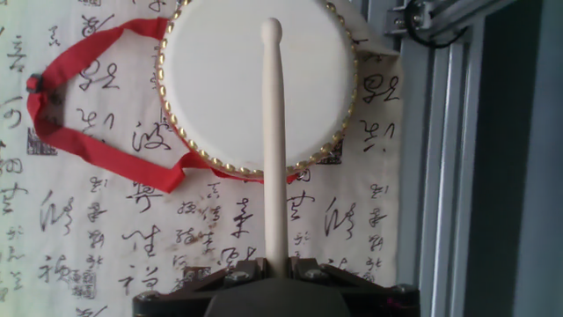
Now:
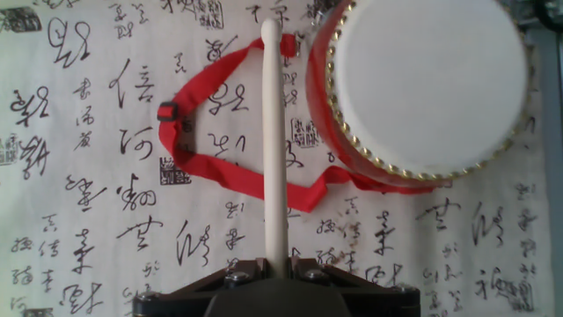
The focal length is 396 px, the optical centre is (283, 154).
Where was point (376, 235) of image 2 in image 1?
[234, 219]
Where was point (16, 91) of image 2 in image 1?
out of view
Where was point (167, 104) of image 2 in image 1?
[36, 76]
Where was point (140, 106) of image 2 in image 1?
[11, 76]
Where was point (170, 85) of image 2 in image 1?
[42, 57]
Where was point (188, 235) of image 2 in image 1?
[52, 204]
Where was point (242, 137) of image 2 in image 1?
[111, 115]
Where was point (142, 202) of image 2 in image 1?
[8, 169]
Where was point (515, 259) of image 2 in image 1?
[363, 252]
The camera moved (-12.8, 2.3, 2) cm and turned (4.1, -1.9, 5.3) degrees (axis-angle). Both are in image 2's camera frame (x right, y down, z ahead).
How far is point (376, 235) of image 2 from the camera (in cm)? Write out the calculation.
Same point in image 1: (234, 219)
Lens distortion: small
Corrected for the turn = (234, 219) rotated by (-4.1, 1.9, -5.3) degrees = (254, 252)
Shift in x = 254 − 376 = -122 px
Pixels from centre = 254 − 283 = -29 px
Depth = (focal length × move right − pixels from centre × move ahead) / shift = (396 × (-12.8) − (-29) × 2) / (-122) = (-5068.8 − (-58)) / (-122) = -5010.8 / (-122) = 41.1 cm
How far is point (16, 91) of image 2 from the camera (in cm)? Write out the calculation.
Same point in image 1: out of view, so can't triangulate
Depth by eye ≈ 40.4 cm
